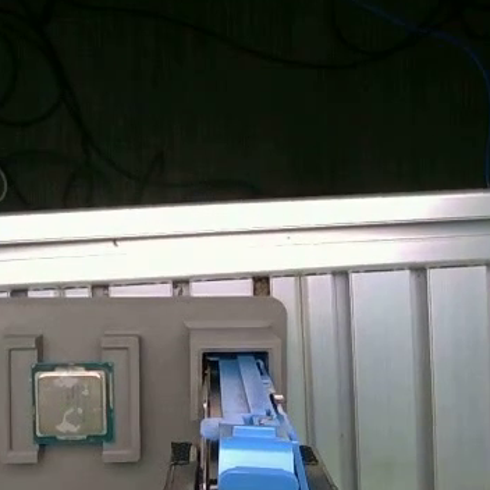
<question>Can you tell me if the processor is narrow enough for a gripper that opens to 4.7 centimeters? Write 1 for yes and 0 for no.</question>
<answer>1</answer>
<question>For the disk to end up at the processor, does it shift right or left?</question>
<answer>Left.</answer>
<question>If you use the processor as a reference, is the grey parts holder at (228, 318) on the left or the right in the photo?</question>
<answer>Right.</answer>
<question>On the screen, to get to the disk, which vertical direction does the grey parts holder at (228, 318) need to take?</question>
<answer>Down.</answer>
<question>Quick one: in the image, is the grey parts holder at (228, 318) down or up from the processor?</question>
<answer>Up.</answer>
<question>Judging by depth from the camera, is the disk farther or closer than the processor?</question>
<answer>Closer.</answer>
<question>Thinking about the disk, would the grey parts holder at (228, 318) need to go farther away from the camera or closer to the camera to end up in the same spot?</question>
<answer>Closer.</answer>
